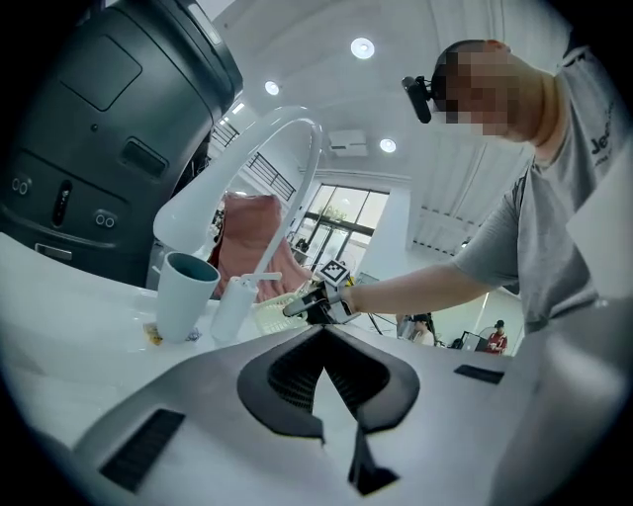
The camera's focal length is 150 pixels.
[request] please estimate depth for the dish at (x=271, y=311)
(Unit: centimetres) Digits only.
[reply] 33.1
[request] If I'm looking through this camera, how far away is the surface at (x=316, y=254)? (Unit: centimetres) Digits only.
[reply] 618.9
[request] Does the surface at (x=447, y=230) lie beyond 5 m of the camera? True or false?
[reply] false
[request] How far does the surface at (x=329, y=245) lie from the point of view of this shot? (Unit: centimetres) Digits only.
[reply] 607.7
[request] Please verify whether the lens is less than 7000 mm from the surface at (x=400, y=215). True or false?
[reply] true
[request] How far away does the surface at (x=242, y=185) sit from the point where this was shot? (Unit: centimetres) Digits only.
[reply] 564.6
